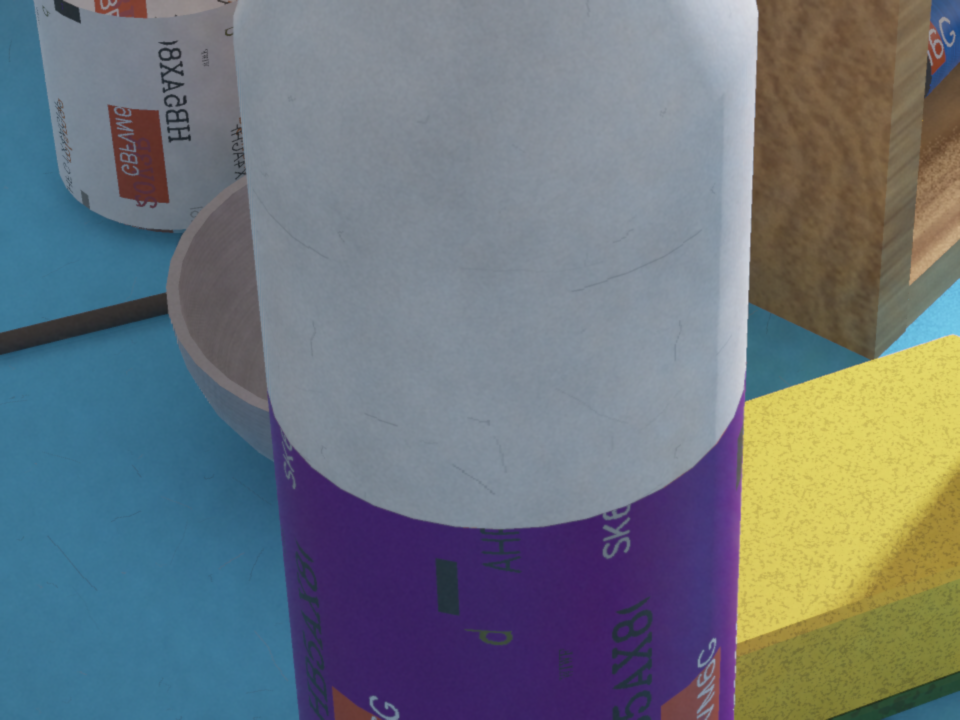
Prompt: The point at column 219, row 239 vs the point at column 722, row 326: is the first one farther from the camera?
A: No
B: Yes
Response: B

Prompt: camera to the point at column 10, row 77 distance pls
A: 368 centimeters
B: 46 centimeters
C: 184 centimeters
D: 92 centimeters
Response: D

Prompt: Which is farther out, the point at column 225, row 176 or the point at column 862, row 436?
A: the point at column 225, row 176
B: the point at column 862, row 436
Response: A

Prompt: i need the depth for the point at column 65, row 23
A: 82 centimeters
B: 165 centimeters
Response: A

Prompt: Tell me how far into the scene the point at column 277, row 561 sits, measured from the camera.
A: 277 centimeters
B: 40 centimeters
C: 146 centimeters
D: 77 centimeters
Response: D

